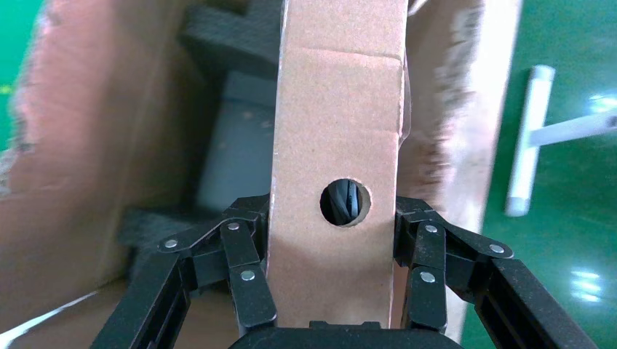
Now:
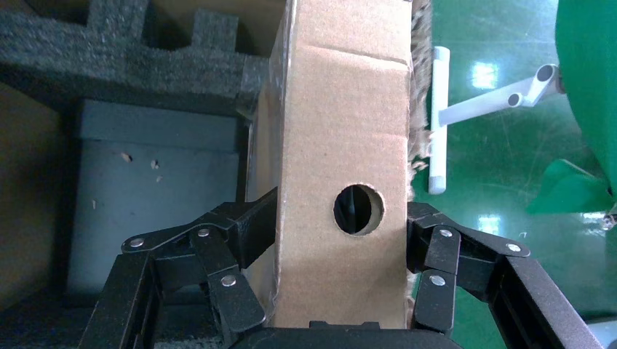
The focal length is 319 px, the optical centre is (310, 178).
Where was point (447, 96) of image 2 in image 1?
[543, 117]
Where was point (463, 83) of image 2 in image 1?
[566, 105]
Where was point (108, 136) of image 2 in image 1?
[241, 97]
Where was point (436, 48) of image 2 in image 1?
[538, 67]
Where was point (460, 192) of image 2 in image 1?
[543, 219]
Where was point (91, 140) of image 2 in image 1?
[229, 99]
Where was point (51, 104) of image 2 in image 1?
[210, 70]
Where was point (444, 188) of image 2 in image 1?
[523, 212]
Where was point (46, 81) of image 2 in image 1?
[215, 52]
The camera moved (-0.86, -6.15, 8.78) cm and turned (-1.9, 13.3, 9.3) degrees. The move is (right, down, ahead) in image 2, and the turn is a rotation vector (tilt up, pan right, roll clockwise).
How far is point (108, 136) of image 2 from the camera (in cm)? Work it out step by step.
In image 1: (241, 97)
Lens distortion: small
Corrected for the turn = (241, 97) rotated by (1.9, -13.3, -9.3) degrees = (142, 98)
Parallax in y = 98 - 136 = -38 px
Pixels from centre = 98 - 178 = -80 px
Depth = (focal length * move down - pixels from centre * move ahead) / parallax = (319 * (-6.15) - (-80) * 8.78) / (-38) = (-1961.85 - (-702.4)) / (-38) = -1259.45 / (-38) = 33.1 cm
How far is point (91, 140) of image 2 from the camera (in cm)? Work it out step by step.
In image 1: (229, 99)
Lens distortion: small
Corrected for the turn = (229, 99) rotated by (1.9, -13.3, -9.3) degrees = (128, 101)
Parallax in y = 101 - 140 = -39 px
Pixels from centre = 101 - 178 = -77 px
Depth = (focal length * move down - pixels from centre * move ahead) / parallax = (319 * (-6.15) - (-77) * 8.78) / (-39) = (-1961.85 - (-676.06)) / (-39) = -1285.79 / (-39) = 33.0 cm
